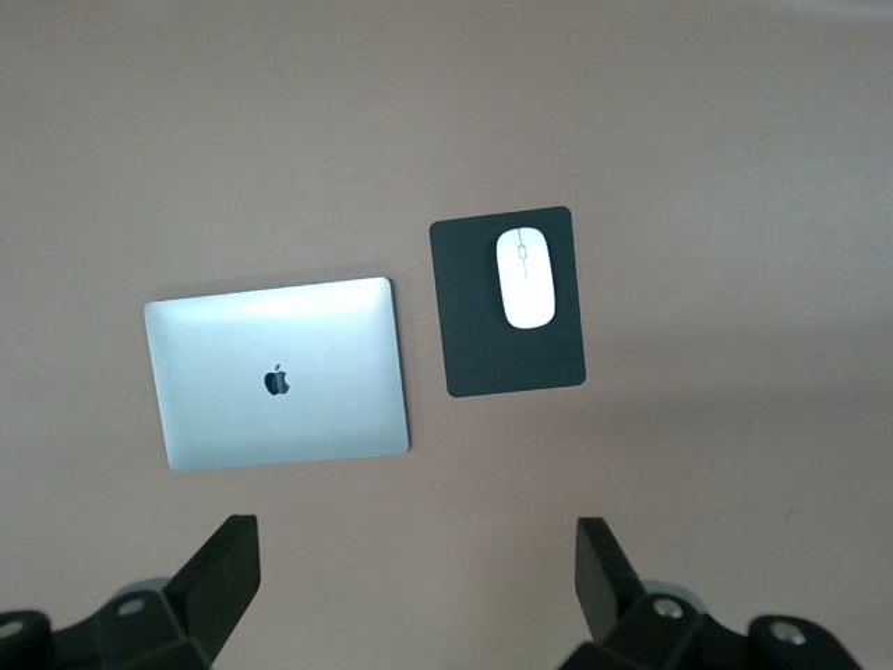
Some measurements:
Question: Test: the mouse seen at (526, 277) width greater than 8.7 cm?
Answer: No

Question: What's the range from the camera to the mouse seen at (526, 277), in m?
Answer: 0.608 m

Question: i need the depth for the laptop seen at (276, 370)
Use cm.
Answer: 64.9 cm

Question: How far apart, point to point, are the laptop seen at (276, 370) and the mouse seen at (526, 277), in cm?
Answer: 31.6 cm

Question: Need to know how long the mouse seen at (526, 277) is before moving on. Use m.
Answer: 0.115 m

